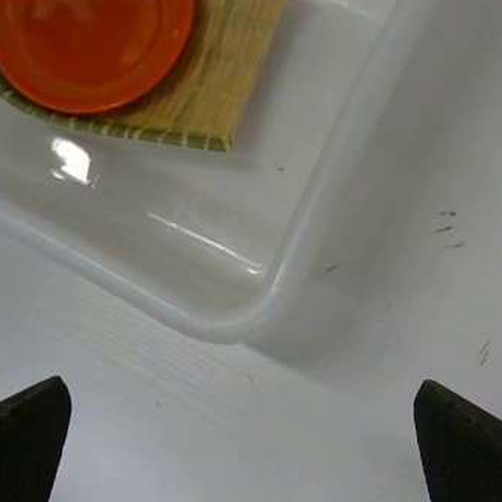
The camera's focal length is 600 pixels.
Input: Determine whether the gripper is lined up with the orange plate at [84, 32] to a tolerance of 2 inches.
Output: no
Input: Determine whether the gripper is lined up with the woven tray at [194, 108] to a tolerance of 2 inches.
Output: no
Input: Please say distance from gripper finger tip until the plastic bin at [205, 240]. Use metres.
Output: 0.294
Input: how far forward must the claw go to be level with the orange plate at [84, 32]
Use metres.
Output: 0.340
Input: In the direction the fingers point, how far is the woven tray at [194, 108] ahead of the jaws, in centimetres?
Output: 28.6
